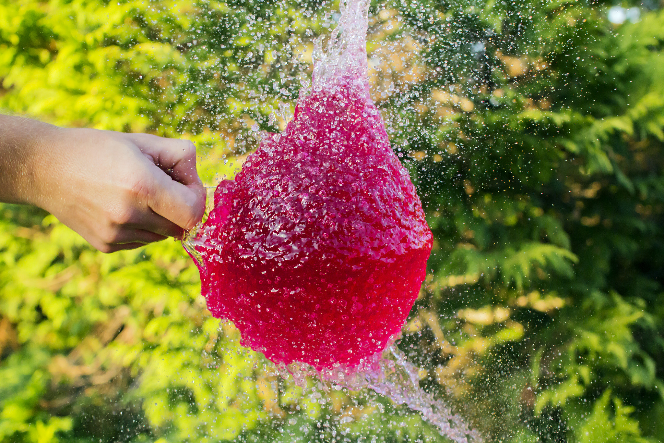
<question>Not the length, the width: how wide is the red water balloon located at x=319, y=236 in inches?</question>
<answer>I'd say 6.0 in.</answer>
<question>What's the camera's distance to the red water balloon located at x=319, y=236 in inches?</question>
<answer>The depth is 15.7 in.</answer>
